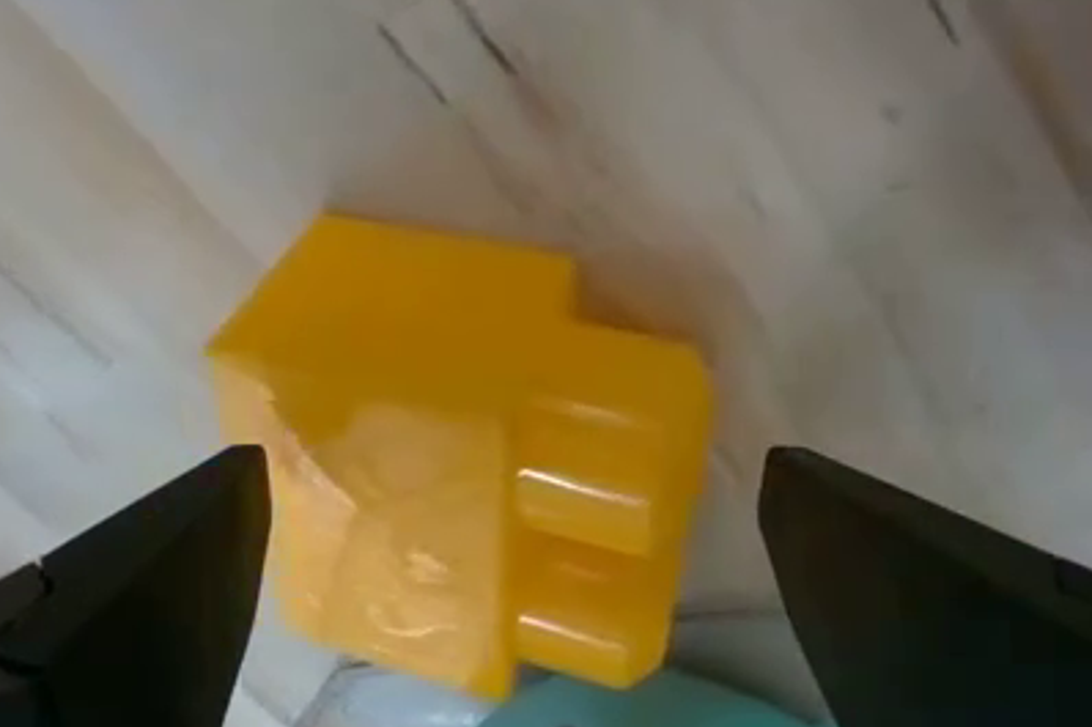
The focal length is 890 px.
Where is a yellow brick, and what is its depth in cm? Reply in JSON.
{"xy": [465, 484], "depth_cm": 10.6}
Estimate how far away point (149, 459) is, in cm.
18.8
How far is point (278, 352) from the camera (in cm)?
10.9
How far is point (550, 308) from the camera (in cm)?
10.8
